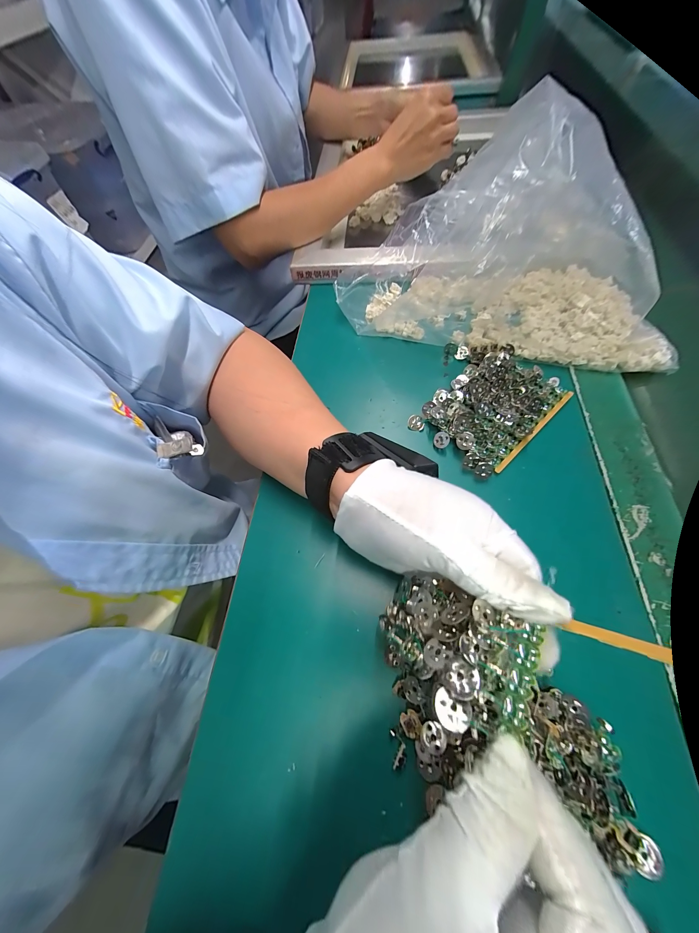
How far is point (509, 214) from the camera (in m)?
0.23
